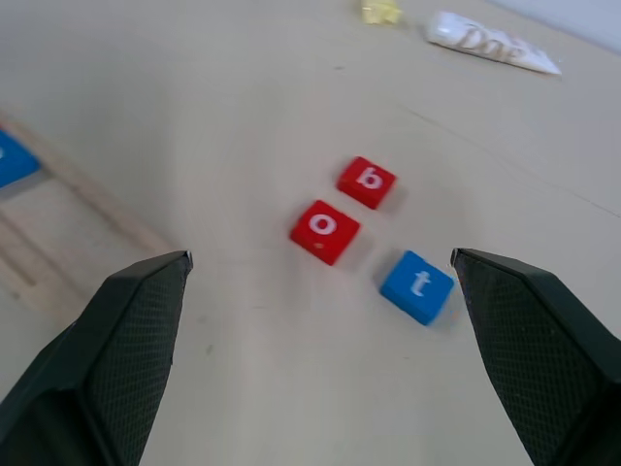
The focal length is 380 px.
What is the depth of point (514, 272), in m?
0.077
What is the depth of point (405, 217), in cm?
24.0
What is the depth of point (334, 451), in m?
0.152
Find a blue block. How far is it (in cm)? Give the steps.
Location: (419, 288)
Opposite edges: (392, 271), (442, 304)
Size in the image = √((442 - 392)² + (304 - 271)²) = 60 px
Physical size ≈ 3.0 cm
Depth = focal length · physical size / size in the image = 380 · 3.0 / 60 = 19.0 cm
